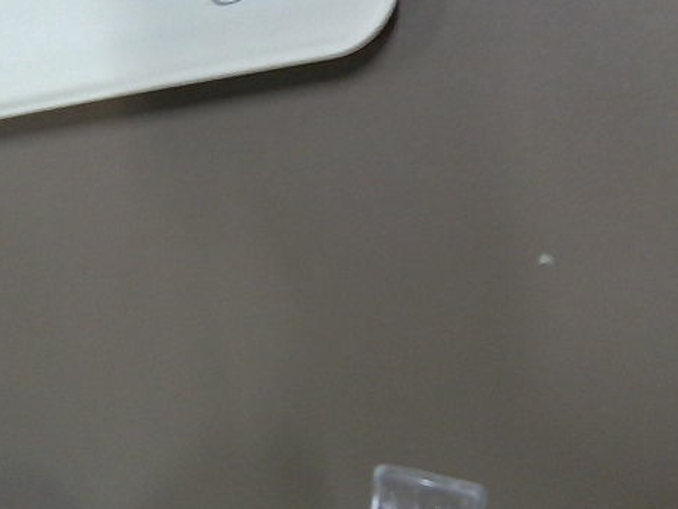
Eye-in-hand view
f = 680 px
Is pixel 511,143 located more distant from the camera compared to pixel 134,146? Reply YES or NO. NO.
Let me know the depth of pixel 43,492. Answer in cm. 34.8
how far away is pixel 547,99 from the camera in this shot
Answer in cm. 27.9
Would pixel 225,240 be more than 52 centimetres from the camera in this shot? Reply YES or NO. NO.
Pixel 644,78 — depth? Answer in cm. 26.9
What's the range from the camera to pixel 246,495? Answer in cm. 32.1
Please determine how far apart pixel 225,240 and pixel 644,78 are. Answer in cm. 19.5
